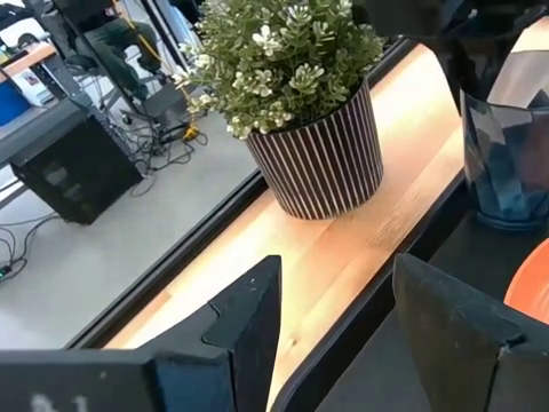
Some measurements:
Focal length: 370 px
> What's the distance from my viewpoint to the spot at (20, 293)?
7.1 ft.
> What's farther from the viewpoint: the spot at (49, 175) or the spot at (318, 256)?
The spot at (49, 175).
> is the spot at (201, 163) closer than 18 ft to the camera
Return a boolean.
True
> Would you say the spot at (318, 78) is behind the spot at (109, 205), depth-wise, from the camera's view? Return a boolean.
False
> does the camera sit more than 4.4 ft from the spot at (48, 25)
Return a boolean.
True
> What's the spatial distance between the spot at (48, 25) and the spot at (20, 293)?
6.0 ft.
